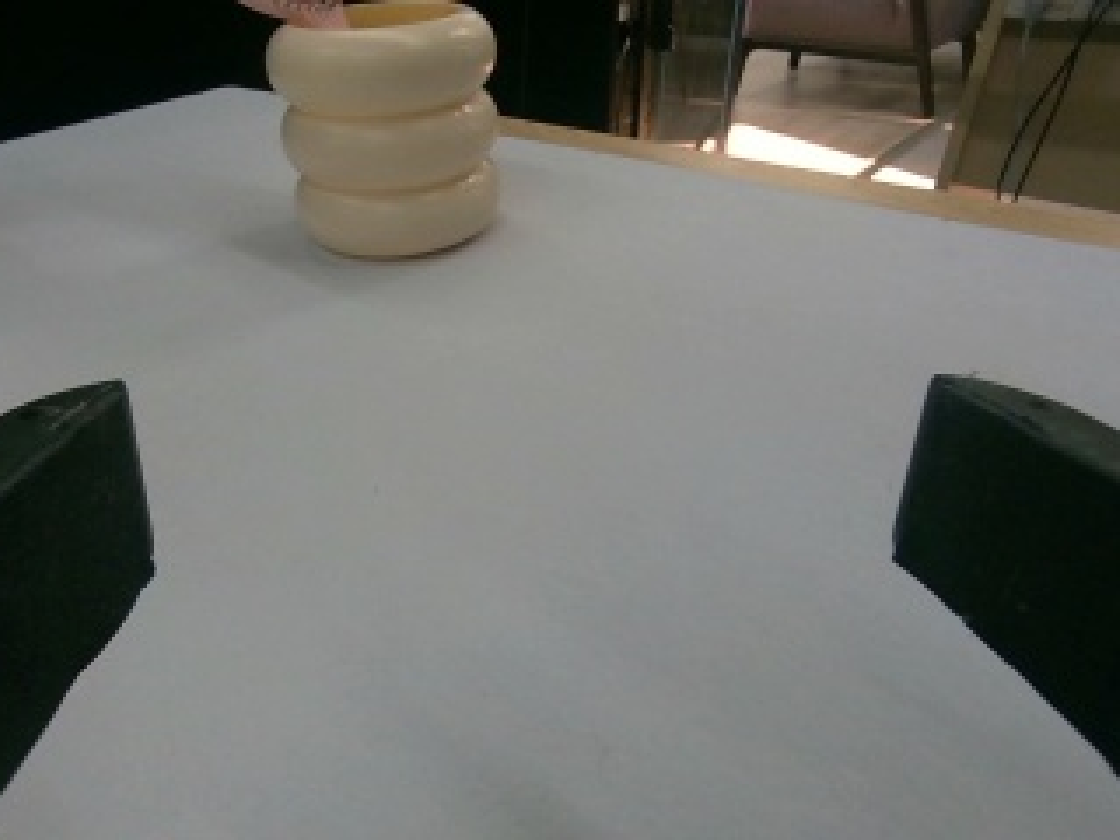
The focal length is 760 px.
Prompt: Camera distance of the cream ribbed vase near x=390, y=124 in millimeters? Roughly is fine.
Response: 325

